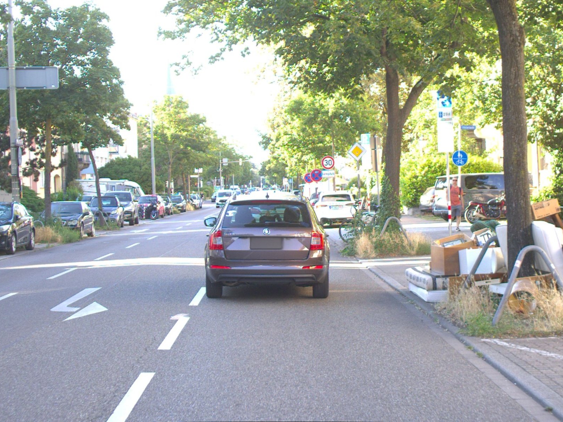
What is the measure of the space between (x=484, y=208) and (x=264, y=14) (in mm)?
19360

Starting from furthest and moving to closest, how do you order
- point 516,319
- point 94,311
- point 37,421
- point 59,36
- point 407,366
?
point 59,36, point 94,311, point 516,319, point 407,366, point 37,421

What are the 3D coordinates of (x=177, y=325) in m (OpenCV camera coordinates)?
(-1.18, 1.29, 13.67)

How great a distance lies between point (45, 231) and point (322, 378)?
3188cm

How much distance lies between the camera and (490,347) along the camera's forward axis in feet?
38.3

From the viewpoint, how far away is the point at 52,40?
41.8m

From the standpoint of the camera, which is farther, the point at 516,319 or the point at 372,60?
the point at 372,60

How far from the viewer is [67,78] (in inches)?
1480

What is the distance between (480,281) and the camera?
49.2ft

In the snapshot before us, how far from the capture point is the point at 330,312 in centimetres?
1517

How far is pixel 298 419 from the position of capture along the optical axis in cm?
815

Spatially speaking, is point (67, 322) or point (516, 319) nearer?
point (516, 319)

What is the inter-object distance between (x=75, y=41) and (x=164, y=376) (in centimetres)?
3408

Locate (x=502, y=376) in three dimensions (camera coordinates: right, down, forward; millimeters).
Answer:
(1839, 1369, 10057)

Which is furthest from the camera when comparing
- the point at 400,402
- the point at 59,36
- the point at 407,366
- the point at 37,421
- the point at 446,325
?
the point at 59,36

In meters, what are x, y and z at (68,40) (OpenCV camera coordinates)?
(-7.55, -5.98, 42.58)

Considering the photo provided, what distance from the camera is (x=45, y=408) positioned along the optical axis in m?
8.54

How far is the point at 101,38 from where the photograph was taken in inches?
1707

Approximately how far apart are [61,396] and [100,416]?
2.93 ft

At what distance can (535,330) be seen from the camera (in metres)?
12.2

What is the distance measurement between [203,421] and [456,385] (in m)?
2.45

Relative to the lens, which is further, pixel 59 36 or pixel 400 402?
pixel 59 36

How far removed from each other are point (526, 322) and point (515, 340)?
590mm
